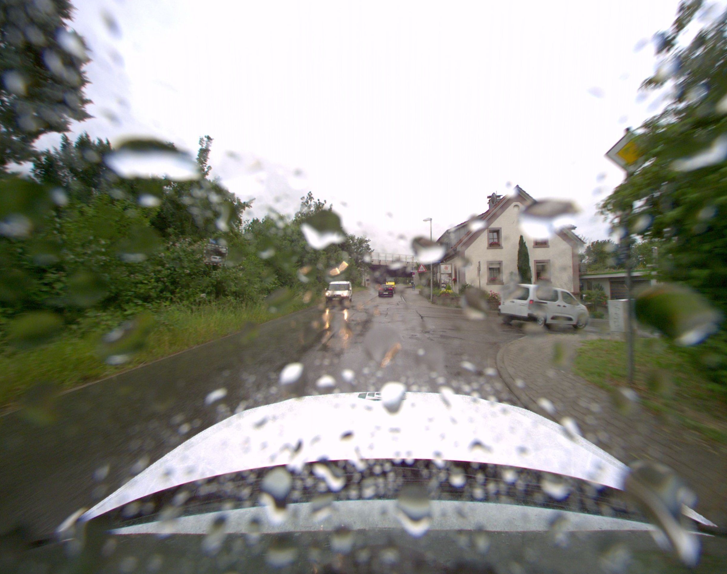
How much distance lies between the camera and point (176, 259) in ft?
32.8

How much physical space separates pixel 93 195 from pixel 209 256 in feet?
12.2

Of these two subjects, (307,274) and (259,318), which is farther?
(307,274)

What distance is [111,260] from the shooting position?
27.6 ft

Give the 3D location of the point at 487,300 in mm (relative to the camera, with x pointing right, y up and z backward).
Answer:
(8688, -920, -19840)

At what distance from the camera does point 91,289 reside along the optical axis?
268 inches

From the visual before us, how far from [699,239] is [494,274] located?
852 inches

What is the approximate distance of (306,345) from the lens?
7.30m

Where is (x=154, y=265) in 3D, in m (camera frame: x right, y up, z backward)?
(-5.83, 0.60, -8.49)

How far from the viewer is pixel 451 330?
9.50m

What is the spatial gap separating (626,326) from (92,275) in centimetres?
1095

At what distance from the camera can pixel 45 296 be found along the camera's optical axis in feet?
19.2

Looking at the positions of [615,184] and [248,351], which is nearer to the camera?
[615,184]

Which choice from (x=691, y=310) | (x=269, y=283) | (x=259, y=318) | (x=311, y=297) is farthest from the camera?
(x=311, y=297)

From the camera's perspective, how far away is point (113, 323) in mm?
6981

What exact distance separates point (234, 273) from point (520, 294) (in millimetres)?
11639

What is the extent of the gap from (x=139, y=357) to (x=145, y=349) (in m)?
0.31

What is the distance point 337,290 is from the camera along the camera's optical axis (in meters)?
22.0

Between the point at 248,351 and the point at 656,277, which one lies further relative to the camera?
the point at 248,351

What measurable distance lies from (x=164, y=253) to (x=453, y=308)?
15.2 m

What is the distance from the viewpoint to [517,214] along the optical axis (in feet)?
73.1

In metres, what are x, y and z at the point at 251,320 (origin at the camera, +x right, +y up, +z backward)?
(-4.18, -1.25, -11.23)

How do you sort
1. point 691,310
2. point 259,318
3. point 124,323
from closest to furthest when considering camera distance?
point 691,310
point 124,323
point 259,318
